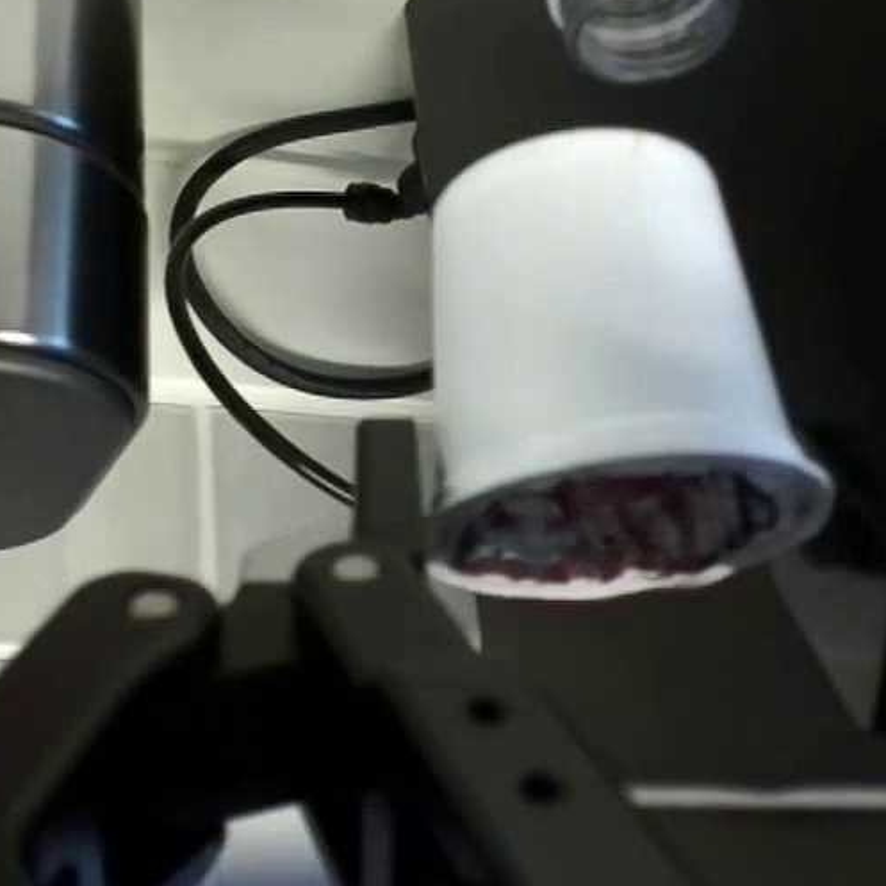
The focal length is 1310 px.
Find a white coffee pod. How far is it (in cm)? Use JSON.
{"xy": [573, 464], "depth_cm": 14.0}
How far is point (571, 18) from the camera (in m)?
0.193
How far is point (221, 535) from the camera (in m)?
0.508
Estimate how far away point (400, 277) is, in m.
0.551
